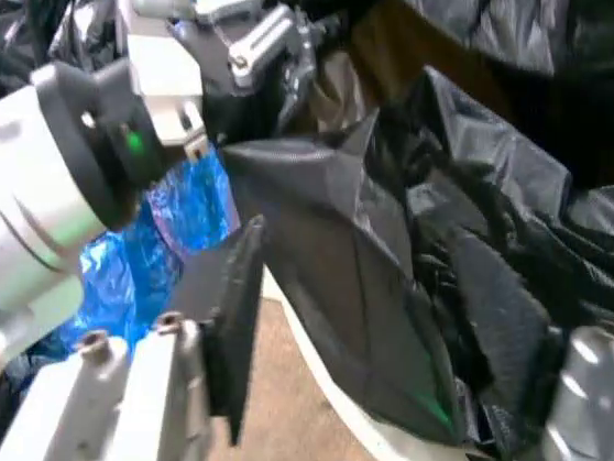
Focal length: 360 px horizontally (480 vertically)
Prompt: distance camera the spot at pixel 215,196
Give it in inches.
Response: 25.0 inches

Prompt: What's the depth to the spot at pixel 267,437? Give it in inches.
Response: 21.7 inches

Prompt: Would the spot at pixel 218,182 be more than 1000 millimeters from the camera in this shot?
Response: Nope

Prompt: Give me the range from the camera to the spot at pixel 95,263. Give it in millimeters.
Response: 574 millimeters

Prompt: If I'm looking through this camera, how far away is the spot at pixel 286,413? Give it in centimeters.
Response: 56.8 centimeters

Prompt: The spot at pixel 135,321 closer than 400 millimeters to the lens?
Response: Nope

